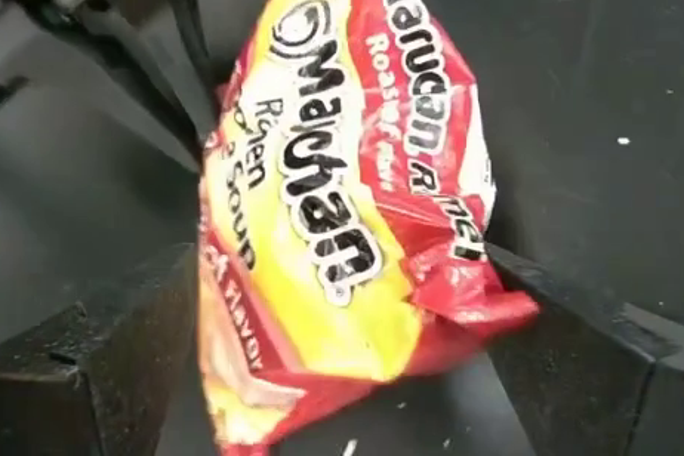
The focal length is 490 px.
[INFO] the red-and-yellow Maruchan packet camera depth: 10 cm
